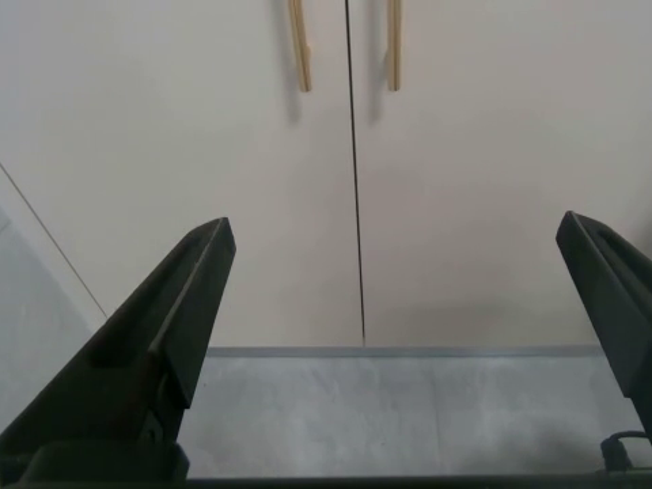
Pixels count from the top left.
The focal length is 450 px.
the cupboard doors located at (355, 162) range from camera:
16.9in
distance camera to the point at (520, 446):
24.5in
dist the point at (520, 446) to the cupboard doors located at (355, 162):
19.4in
